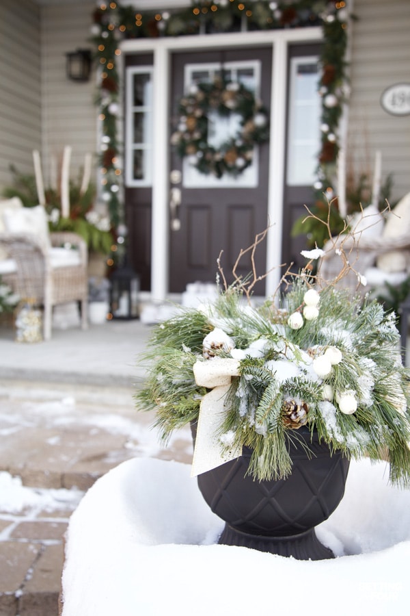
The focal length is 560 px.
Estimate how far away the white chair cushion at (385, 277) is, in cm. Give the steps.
Edges: (364, 275), (409, 275)
Physical span ≈ 27.7 cm
Span in pixels = 409 − 364 = 45 px
Distance from the camera = focal length × physical span / span in pixels = 560 × 27.7 / 45 = 344.7 cm
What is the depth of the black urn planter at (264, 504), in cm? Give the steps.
Edges: (197, 481), (346, 481)
Physical span ≈ 24.6 cm
Span in pixels = 346 − 197 = 149 px
Distance from the camera = focal length × physical span / span in pixels = 560 × 24.6 / 149 = 92.5 cm
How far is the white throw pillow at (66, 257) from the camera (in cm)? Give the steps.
Edges: (49, 257), (80, 257)
Physical span ≈ 21.7 cm
Span in pixels = 80 − 49 = 31 px
Distance from the camera = focal length × physical span / span in pixels = 560 × 21.7 / 31 = 392.0 cm
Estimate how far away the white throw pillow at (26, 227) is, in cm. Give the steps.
Edges: (4, 232), (49, 232)
Physical span ≈ 29.4 cm
Span in pixels = 49 − 4 = 45 px
Distance from the camera = focal length × physical span / span in pixels = 560 × 29.4 / 45 = 365.9 cm
